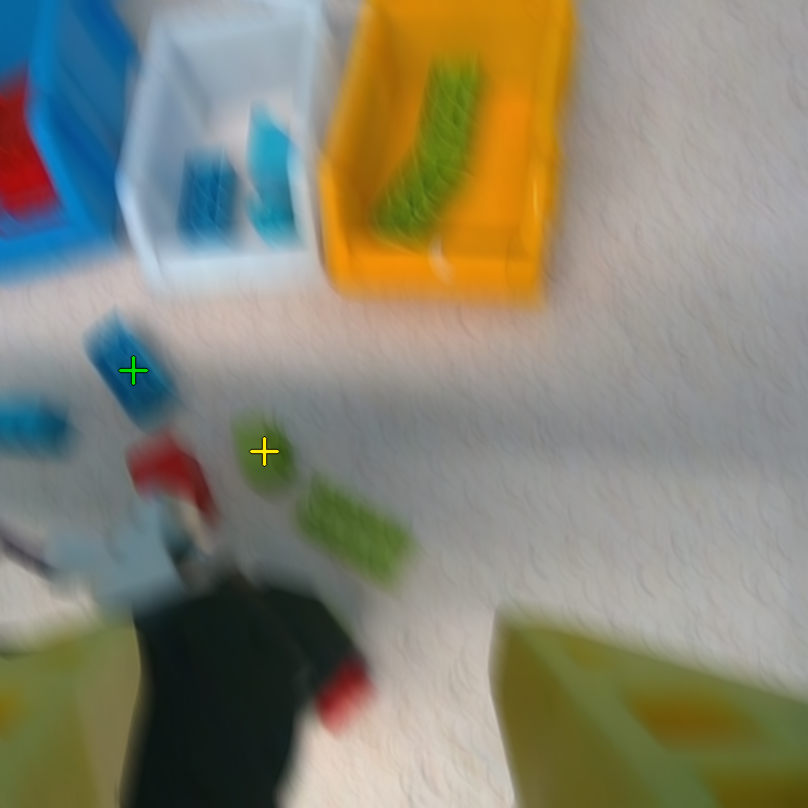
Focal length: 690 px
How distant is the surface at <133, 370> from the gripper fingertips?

approximately 36.3 cm

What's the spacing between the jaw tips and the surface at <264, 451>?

approximately 28.7 cm

